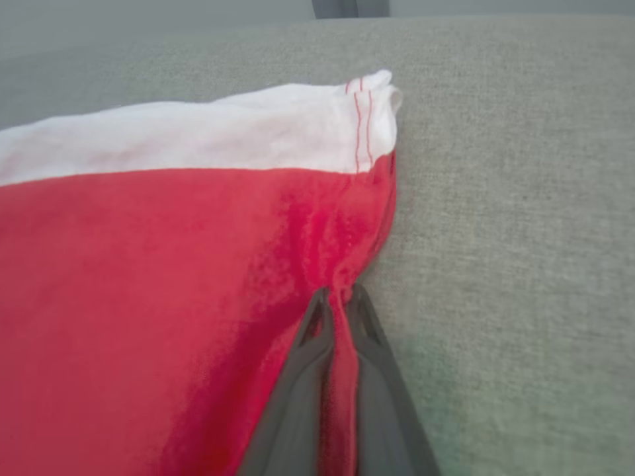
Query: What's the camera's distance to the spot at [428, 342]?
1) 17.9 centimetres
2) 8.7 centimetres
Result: 2
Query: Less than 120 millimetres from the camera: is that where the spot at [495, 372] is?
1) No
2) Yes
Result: 2
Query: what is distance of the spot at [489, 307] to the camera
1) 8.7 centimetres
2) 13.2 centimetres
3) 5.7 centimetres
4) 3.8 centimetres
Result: 1
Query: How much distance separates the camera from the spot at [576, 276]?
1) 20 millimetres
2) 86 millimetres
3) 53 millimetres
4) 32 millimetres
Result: 2
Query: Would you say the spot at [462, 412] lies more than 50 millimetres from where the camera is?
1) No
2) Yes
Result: 2
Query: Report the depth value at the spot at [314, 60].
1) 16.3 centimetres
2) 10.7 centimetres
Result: 1
